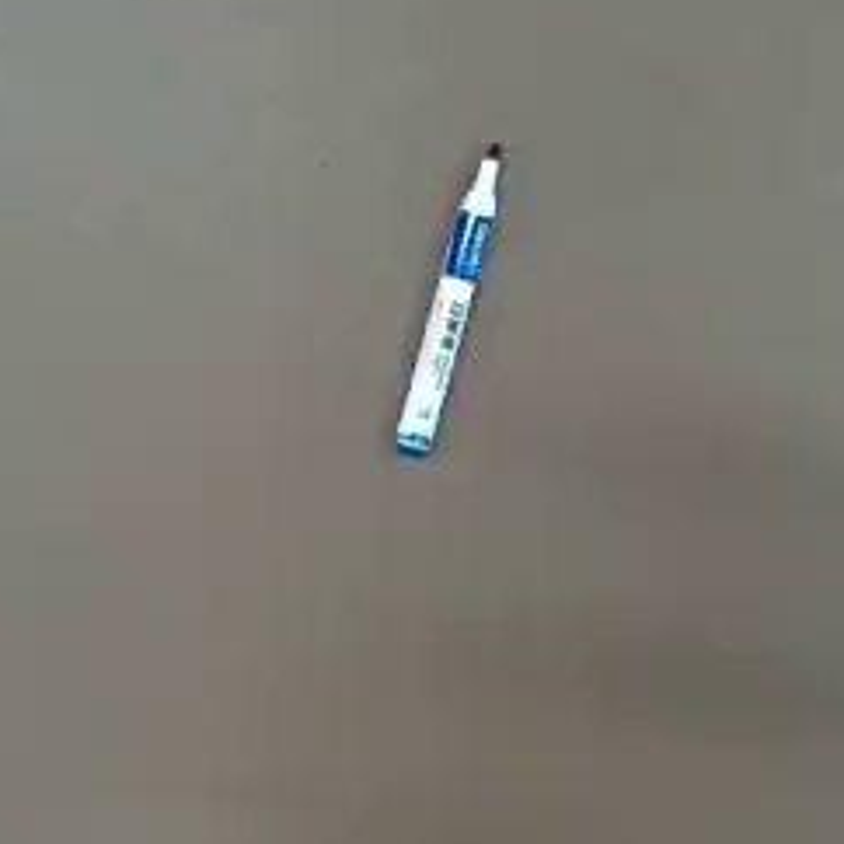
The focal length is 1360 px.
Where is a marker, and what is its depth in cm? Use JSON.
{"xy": [476, 217], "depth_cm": 57.4}
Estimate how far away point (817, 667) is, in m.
0.634
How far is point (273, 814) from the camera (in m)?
0.640
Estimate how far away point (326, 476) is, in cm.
60.5
